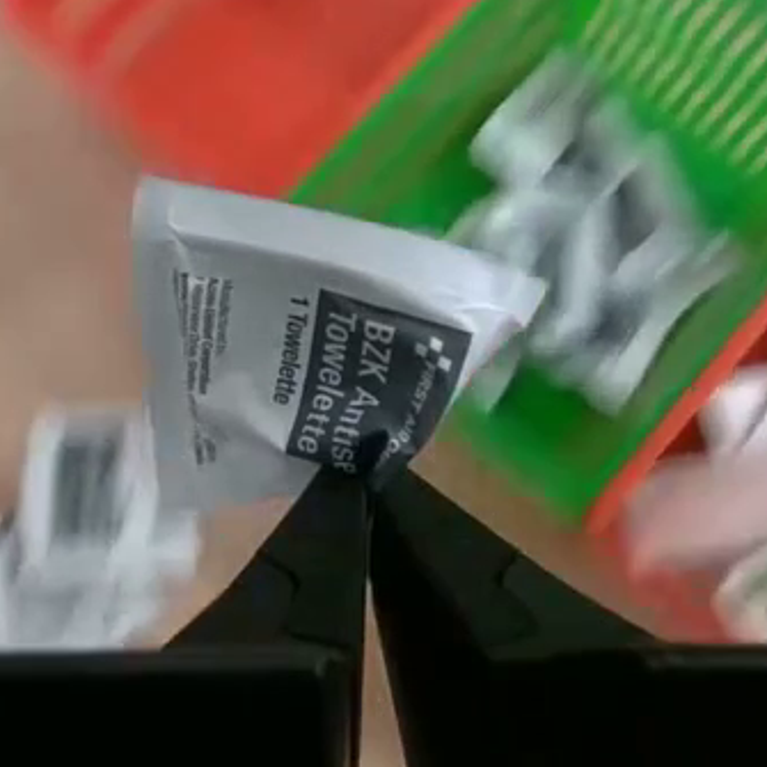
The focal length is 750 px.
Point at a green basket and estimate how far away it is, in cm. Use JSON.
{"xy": [758, 62], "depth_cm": 21.6}
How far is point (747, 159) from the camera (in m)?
0.240
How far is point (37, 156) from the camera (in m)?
0.272
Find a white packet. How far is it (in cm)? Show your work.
Position in the image: (326, 321)
Edges: (291, 493), (344, 219)
Size in the image = √((344 − 291)² + (493 − 219)²) = 279 px
Physical size ≈ 4.1 cm
Distance = focal length × physical size ÷ size in the image = 750 × 4.1 ÷ 279 = 11.0 cm
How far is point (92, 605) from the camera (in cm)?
23.3
